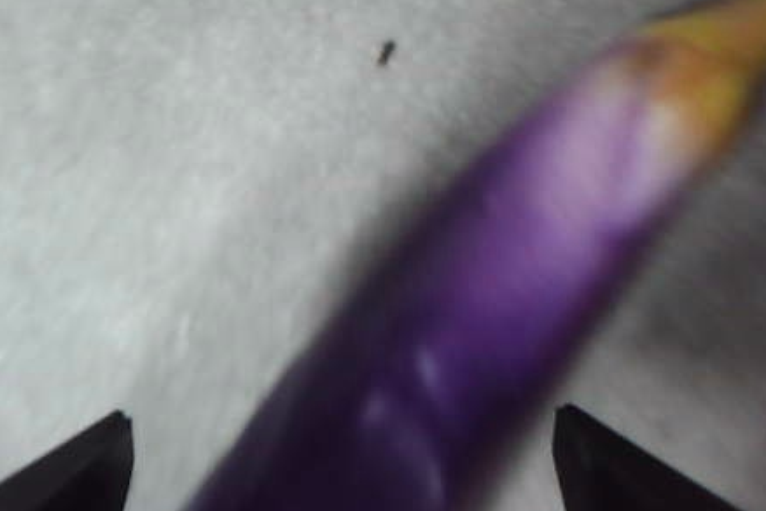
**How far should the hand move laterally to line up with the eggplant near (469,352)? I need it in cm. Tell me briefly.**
Something like 2.0 cm right.

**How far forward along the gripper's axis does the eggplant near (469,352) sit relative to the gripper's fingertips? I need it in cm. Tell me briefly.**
Approx. 1.3 cm.

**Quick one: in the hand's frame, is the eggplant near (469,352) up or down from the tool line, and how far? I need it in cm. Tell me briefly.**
Nudge it 0.7 cm up.

